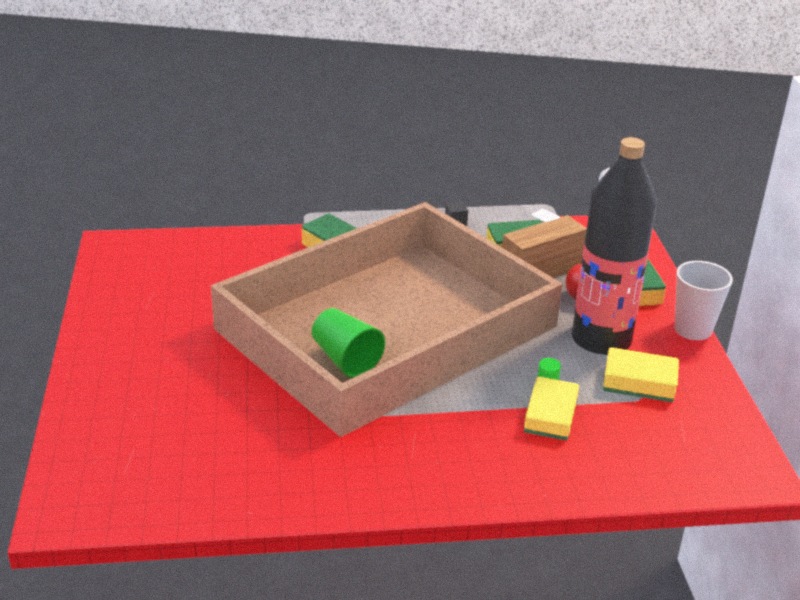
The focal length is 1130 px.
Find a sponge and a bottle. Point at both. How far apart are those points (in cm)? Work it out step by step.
Sponge: pixel (551, 408), depth: about 145.2 cm
Bottle: pixel (615, 253), depth: about 150.6 cm
Difference across the image: about 22.3 cm
Depth difference = 150.6 - 145.2 = 5.4 cm
Straight-line distance = sqrt(difference across the image^2 + depth difference^2) = sqrt(22.3^2 + 5.4^2) = 22.9 cm
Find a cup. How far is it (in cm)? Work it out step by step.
Position in the image: (699, 298)
Edge pixels: (681, 335), (709, 263)
Span in pixels = sqrt((709 - 681)^2 + (335 - 263)^2) = 77 px
True span: about 11.4 cm
Distance = focal length * true span / span in pixels = 1130 * 11.4 / 77 = 167.3 cm
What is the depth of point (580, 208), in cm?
376.4
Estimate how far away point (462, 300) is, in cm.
169.8
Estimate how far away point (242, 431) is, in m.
1.44
